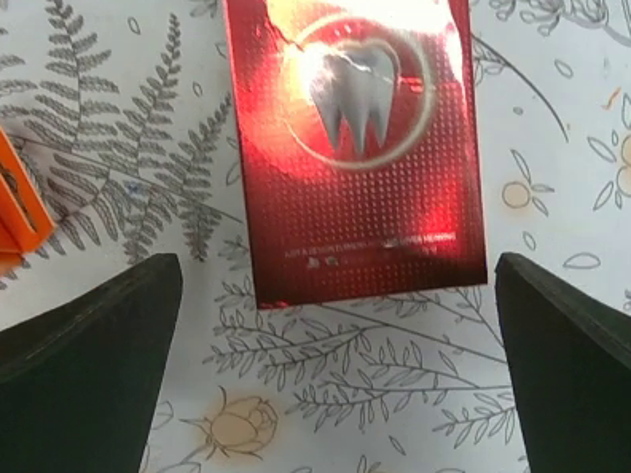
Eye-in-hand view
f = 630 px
- the surface at column 160, row 320 depth (from camera): 13.7 centimeters
- estimated depth of the surface at column 0, row 144: 16.3 centimeters
- the surface at column 611, row 261 observed depth: 19.0 centimeters
